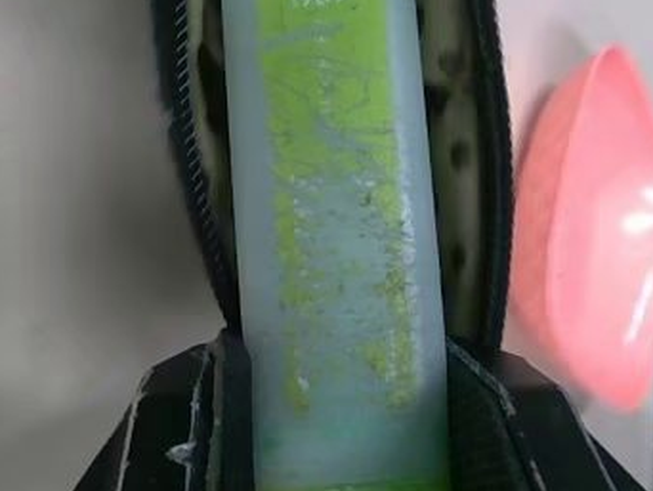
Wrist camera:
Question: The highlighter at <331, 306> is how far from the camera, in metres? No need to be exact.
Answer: It's roughly 0.09 metres from the lens.

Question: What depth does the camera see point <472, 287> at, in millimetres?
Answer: 100 millimetres, roughly.

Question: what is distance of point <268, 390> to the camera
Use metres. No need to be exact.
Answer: Estimated at 0.09 metres.

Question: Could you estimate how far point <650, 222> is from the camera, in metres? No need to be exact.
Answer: I'd say 0.38 metres.

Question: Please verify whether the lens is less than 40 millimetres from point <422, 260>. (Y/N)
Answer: N

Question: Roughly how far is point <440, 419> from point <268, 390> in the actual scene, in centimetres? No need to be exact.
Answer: Roughly 2 centimetres in a straight line.

